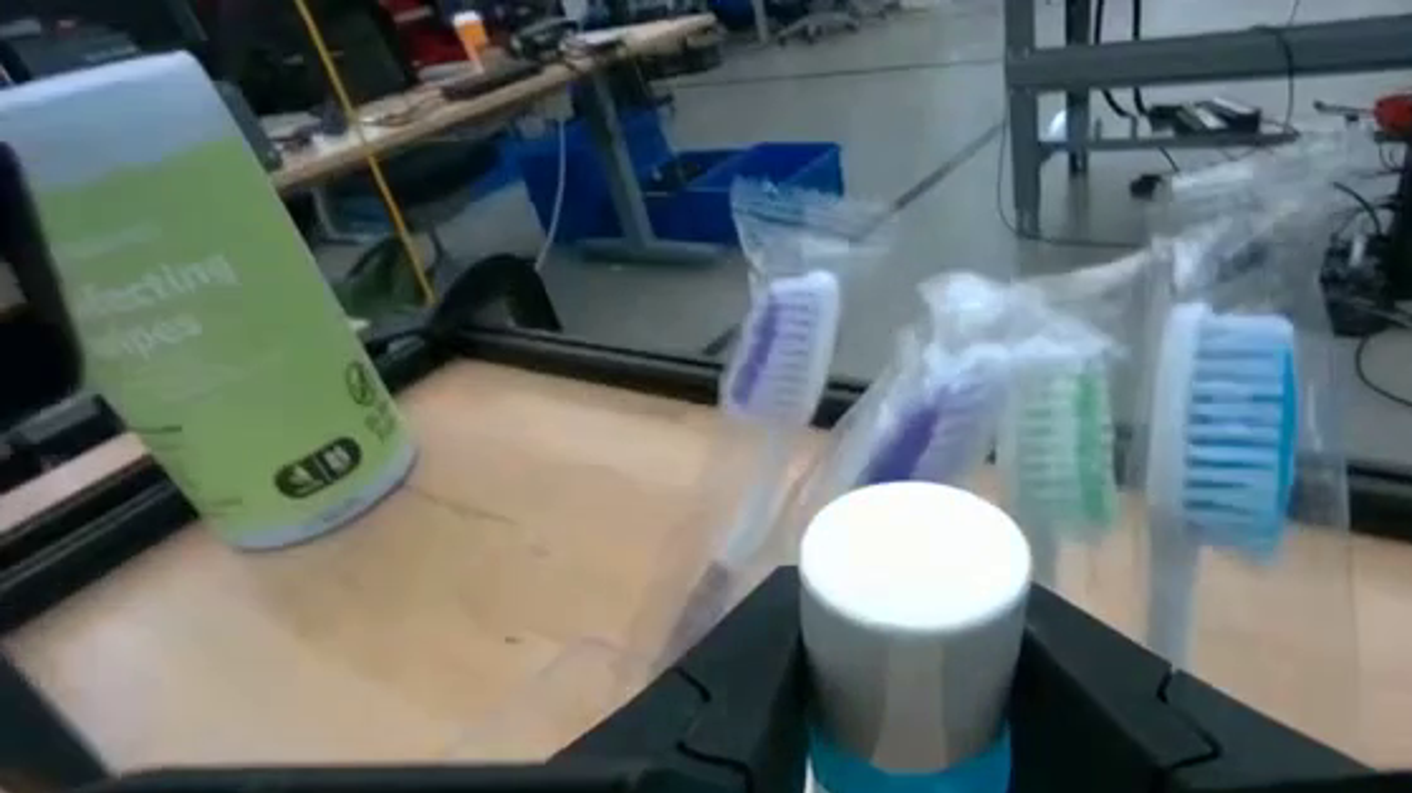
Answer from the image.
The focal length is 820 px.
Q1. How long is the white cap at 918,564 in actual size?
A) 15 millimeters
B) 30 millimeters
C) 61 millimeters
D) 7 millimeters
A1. B

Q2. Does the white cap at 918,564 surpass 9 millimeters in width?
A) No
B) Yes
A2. B

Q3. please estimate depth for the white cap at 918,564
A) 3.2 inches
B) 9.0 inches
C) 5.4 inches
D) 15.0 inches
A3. A

